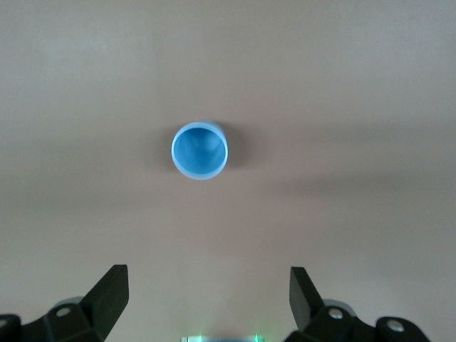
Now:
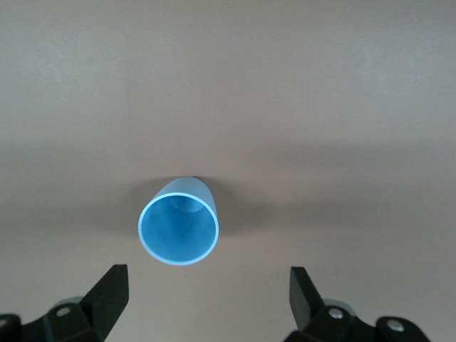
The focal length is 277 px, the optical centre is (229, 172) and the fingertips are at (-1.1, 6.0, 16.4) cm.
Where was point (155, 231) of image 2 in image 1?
[183, 155]
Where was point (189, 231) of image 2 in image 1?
[207, 161]
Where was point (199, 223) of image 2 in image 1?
[214, 156]
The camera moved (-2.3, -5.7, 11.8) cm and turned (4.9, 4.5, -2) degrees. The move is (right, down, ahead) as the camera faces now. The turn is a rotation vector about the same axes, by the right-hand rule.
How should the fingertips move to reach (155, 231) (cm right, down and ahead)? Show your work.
In image 1: (183, 155)
Lens distortion: small
With the camera's turn undone = (183, 155) rotated by (-4.9, -4.5, 2) degrees = (161, 177)
Disparity in y = 177 − 231 = -54 px
Pixels from centre = 177 − 172 = 5 px
Depth = (focal length × move down − pixels from centre × move ahead) / disparity = (277 × (-5.7) − 5 × 11.8) / (-54) = (-1578.9 − 59) / (-54) = -1637.9 / (-54) = 30.3 cm
Right of the camera = (x − centre x) × depth / focal length = (155 − 229) × 30.3 / 277 = -8.1 cm
Down from the camera = (y − centre y) × depth / focal length = (231 − 172) × 30.3 / 277 = 6.5 cm
Offset = (right, down, depth) − fingertips = (-8.1, 6.5, 30.3) − (-1.1, 6.0, 16.4) = (-7.0, 0.5, 13.9) cm
Is that point where the fingertips would close? no
